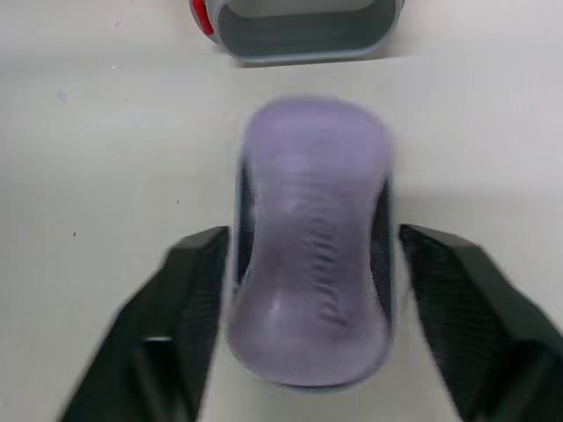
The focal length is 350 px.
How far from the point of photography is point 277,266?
9.0 cm

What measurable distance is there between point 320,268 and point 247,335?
2.6cm

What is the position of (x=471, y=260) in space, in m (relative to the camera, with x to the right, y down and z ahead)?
(0.040, 0.010, 0.072)

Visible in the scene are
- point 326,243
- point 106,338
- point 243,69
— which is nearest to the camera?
point 106,338

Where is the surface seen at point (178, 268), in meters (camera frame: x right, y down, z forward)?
(-0.023, 0.013, 0.076)

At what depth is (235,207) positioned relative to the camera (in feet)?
0.386

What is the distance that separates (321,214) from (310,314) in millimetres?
25

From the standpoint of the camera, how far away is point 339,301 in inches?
3.41

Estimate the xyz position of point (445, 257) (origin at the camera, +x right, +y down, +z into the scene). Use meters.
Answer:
(0.037, 0.010, 0.077)

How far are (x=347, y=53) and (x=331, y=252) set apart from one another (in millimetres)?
76

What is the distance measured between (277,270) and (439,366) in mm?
45

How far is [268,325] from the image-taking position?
0.285 feet

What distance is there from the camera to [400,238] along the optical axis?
10.5 cm

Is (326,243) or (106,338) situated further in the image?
(326,243)

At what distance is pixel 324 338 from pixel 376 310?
0.020 meters

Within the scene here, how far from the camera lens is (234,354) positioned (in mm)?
94

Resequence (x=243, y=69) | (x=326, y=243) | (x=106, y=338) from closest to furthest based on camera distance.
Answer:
1. (x=106, y=338)
2. (x=326, y=243)
3. (x=243, y=69)

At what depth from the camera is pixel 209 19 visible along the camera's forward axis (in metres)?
0.119

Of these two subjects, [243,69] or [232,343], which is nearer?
[232,343]

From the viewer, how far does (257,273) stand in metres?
0.094

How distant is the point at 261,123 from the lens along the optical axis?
0.103 m

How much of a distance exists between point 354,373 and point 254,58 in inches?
4.26
